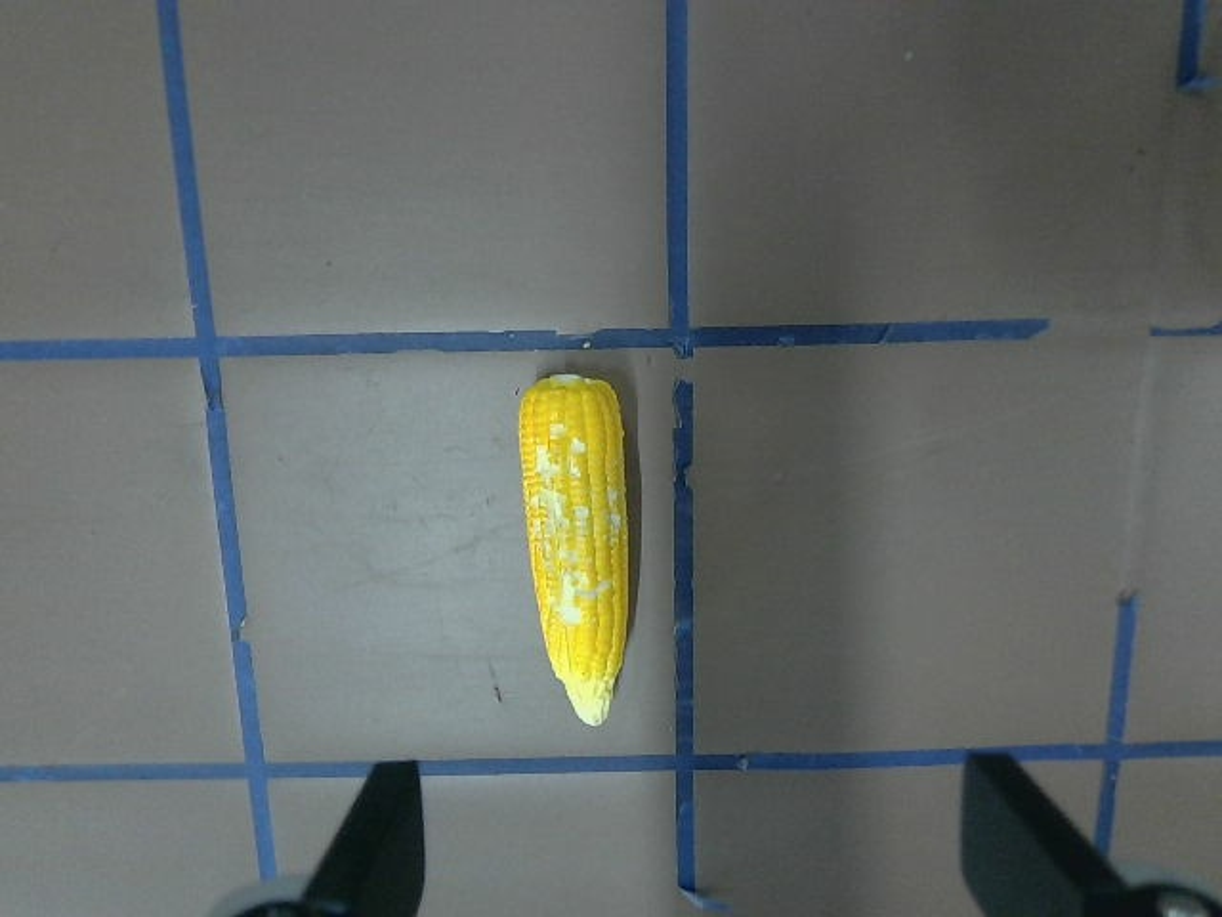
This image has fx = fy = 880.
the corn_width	0.047 m.
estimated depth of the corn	0.407 m.
